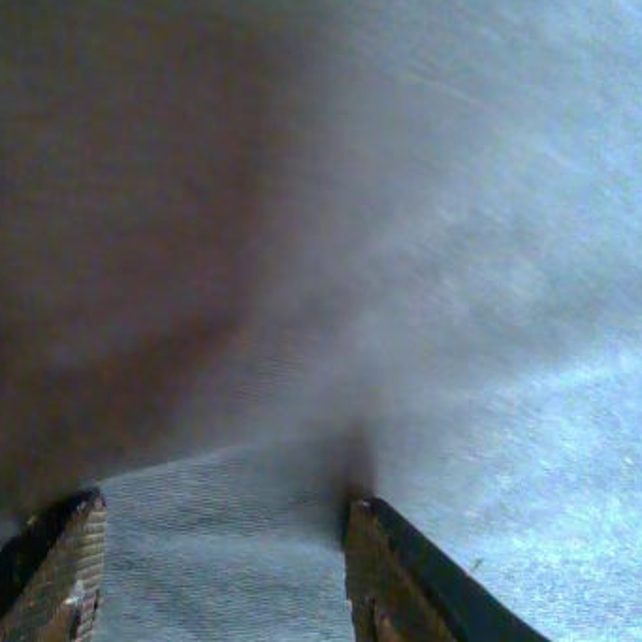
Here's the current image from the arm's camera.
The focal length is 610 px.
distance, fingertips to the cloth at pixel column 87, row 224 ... 2.0 in.
